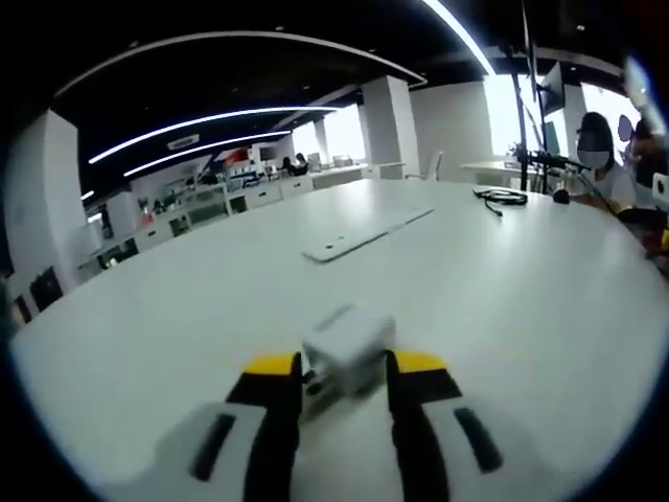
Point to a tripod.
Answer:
(528,158)

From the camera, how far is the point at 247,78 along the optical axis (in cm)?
265.0

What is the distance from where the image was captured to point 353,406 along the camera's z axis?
10.4cm

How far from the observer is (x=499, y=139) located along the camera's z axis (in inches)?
128.65

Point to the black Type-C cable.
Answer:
[501,195]

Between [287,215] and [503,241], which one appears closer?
[503,241]

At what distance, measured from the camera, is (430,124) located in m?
4.384

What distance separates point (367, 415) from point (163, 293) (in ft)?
1.093

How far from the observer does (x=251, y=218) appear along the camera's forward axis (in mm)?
649

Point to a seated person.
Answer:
(604, 158)

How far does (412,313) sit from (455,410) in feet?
0.396

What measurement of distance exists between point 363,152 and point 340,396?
20.121ft

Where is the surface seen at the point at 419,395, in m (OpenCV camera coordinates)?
(0.029, 0.052, 0.063)

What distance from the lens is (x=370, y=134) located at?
169.09 inches

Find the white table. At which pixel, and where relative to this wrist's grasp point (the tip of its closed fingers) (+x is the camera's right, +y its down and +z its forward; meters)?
(502, 302), offset (0.146, -0.005, 0.028)

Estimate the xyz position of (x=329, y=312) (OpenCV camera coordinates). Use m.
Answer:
(-0.009, 0.054, 0.190)

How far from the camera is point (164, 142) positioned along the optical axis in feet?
12.577

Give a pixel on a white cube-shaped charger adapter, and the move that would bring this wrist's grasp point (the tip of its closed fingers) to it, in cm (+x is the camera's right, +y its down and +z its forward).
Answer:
[348, 350], offset (0.7, -0.4, -3.0)

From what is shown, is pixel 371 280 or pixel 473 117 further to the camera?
pixel 473 117

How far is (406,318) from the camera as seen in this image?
0.167 meters

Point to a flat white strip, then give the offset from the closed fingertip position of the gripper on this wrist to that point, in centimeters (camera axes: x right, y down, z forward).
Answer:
(366, 232), offset (4.7, -8.0, 23.4)

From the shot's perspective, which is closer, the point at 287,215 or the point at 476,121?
the point at 287,215

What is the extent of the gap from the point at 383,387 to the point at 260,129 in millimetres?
7437
